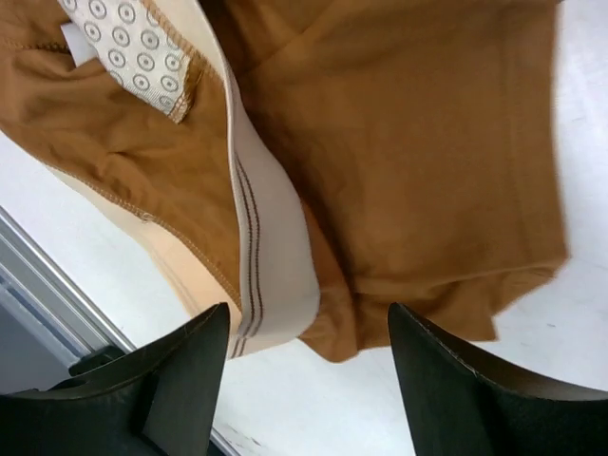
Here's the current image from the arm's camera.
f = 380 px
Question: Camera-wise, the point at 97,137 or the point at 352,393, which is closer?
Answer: the point at 97,137

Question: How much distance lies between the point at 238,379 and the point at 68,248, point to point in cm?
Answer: 15.8 cm

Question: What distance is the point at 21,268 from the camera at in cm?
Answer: 29.3 cm

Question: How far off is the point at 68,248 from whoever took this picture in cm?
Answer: 26.7 cm

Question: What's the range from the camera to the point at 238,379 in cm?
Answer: 28.7 cm

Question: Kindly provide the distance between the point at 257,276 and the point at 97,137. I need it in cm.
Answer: 11.5 cm

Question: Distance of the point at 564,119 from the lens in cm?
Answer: 13.7 cm

